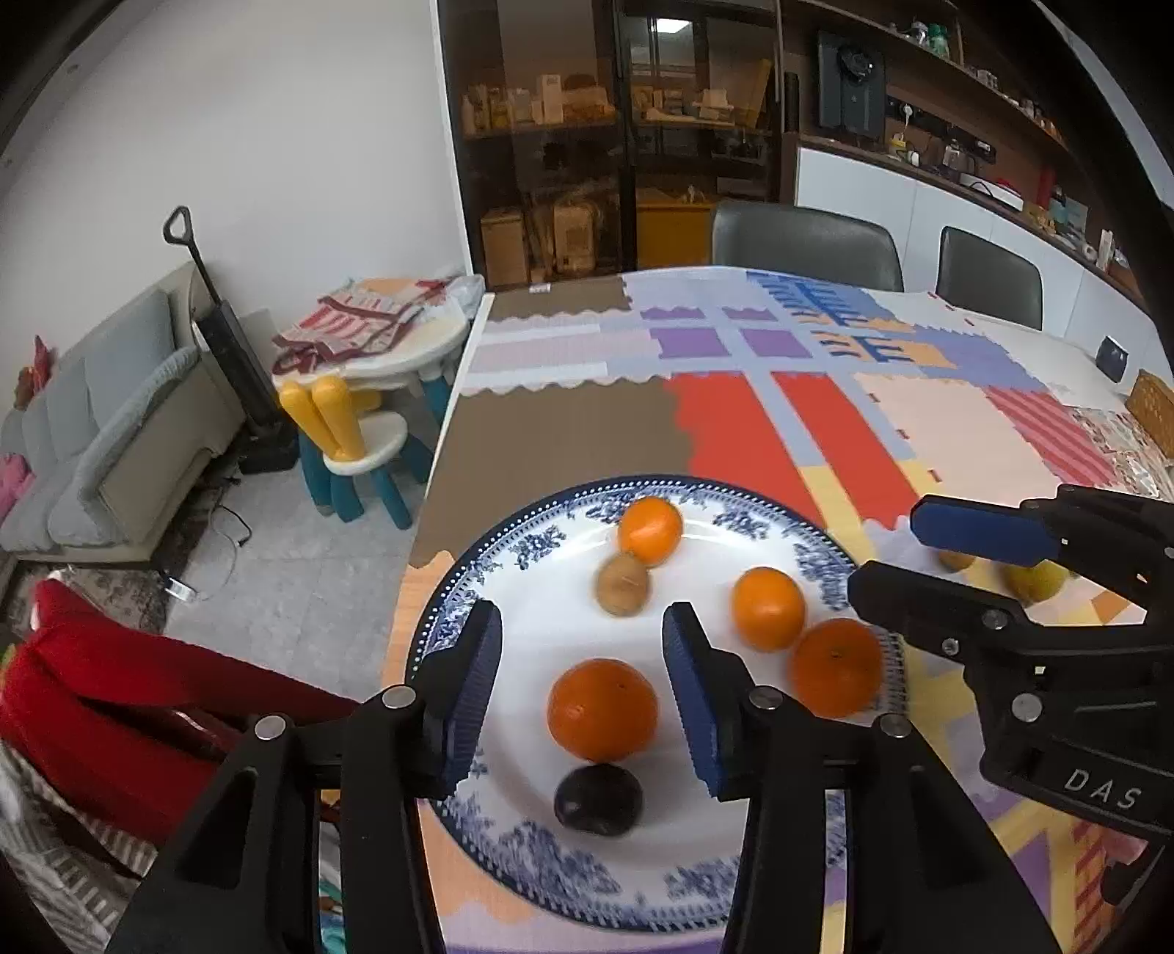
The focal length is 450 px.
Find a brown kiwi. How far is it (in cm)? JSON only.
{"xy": [621, 584], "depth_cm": 19.3}
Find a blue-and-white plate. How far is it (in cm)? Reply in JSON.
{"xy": [513, 544], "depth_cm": 22.5}
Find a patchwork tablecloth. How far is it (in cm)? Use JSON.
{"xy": [807, 412], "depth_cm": 31.1}
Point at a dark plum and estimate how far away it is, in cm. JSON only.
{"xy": [598, 798], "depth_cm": 12.5}
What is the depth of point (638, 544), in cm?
20.6
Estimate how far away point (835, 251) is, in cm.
55.0
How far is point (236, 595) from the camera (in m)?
1.082
